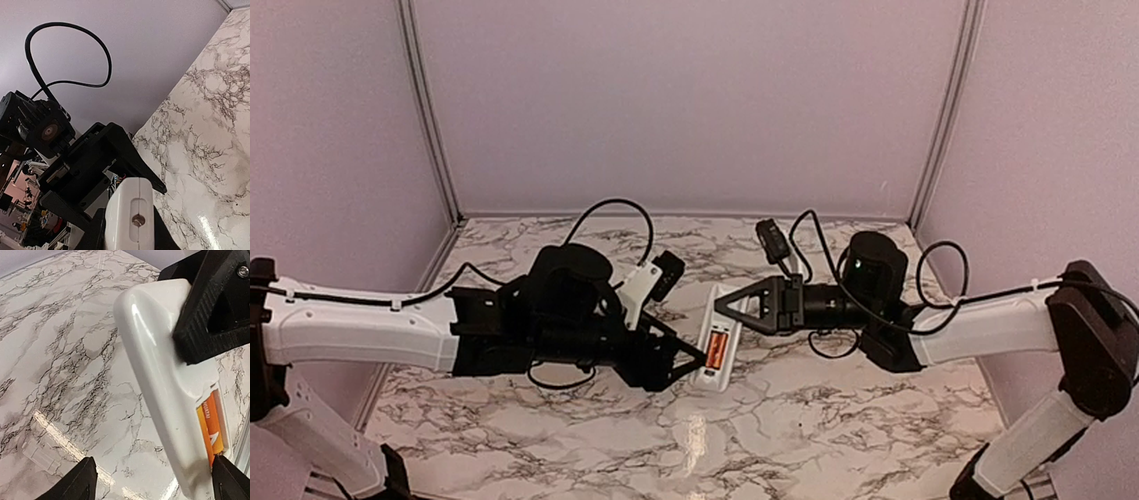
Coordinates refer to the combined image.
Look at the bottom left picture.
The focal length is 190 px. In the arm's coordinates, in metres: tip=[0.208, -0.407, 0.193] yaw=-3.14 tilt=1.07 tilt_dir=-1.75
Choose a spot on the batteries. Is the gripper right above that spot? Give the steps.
Batteries: pixel (212, 427)
Going straight down, the gripper lands at: (114, 479)
Offset right in the picture ≈ 0.029 m
Offset up in the picture ≈ 0.020 m
Picture right, in the arm's axes = (cos(yaw), sin(yaw)) = (cos(-3.14), sin(-3.14)) = (-1.000, -0.002)
Picture up, in the arm's axes = (-sin(yaw), cos(yaw)) = (0.002, -1.000)
Move = offset right × picture right + offset up × picture up = 0.029 × (-1.000, -0.002) + 0.020 × (0.002, -1.000) = (-0.029, -0.020) m
New position = tip + move = (0.208, -0.407) + (-0.029, -0.020) = (0.179, -0.427) m
Distance to move = √((-0.029)² + (-0.020)²) = 0.035 m
Lined up (within 0.02 m)? 0.035 ≥ 0.02, so no
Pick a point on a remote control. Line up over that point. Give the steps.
Remote control: pixel (154, 359)
Going straight down, the gripper lands at: (114, 479)
Offset right in the picture ≈ -0.015 m (measured in the arm's xy plane; from this camera angle, the point appears right of the landing spot)
Offset up in the picture ≈ 0.035 m
Picture right, in the arm's axes = (cos(yaw), sin(yaw)) = (cos(-3.14), sin(-3.14)) = (-1.000, -0.002)
Picture up, in the arm's axes = (-sin(yaw), cos(yaw)) = (0.002, -1.000)
Move = offset right × picture right + offset up × picture up = -0.015 × (-1.000, -0.002) + 0.035 × (0.002, -1.000) = (0.015, -0.035) m
New position = tip + move = (0.208, -0.407) + (0.015, -0.035) = (0.223, -0.442) m
Distance to move = √(0.015² + (-0.035)²) = 0.038 m
Already lined up (within 0.02 m)? 0.038 ≥ 0.02, so no
